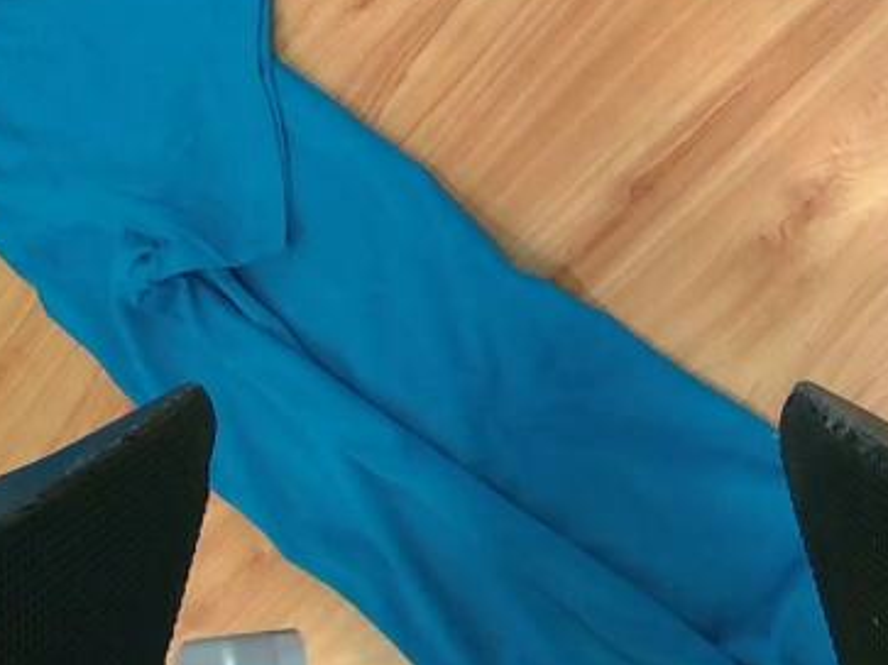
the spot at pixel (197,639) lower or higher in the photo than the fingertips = Lower.
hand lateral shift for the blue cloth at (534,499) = 0.5 inches right.
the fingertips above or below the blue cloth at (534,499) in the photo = Above.
